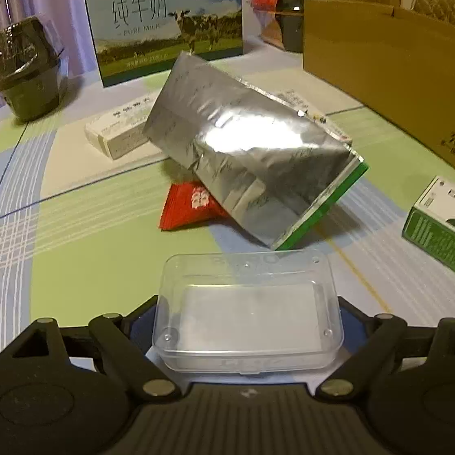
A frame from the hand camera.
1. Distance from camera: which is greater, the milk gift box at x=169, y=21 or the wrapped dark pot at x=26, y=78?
milk gift box
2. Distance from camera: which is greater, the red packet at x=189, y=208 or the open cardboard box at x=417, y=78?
open cardboard box
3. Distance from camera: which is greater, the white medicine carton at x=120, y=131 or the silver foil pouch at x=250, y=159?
white medicine carton
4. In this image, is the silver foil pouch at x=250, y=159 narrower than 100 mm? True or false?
True.
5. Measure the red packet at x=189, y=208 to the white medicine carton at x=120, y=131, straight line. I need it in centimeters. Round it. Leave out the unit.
15
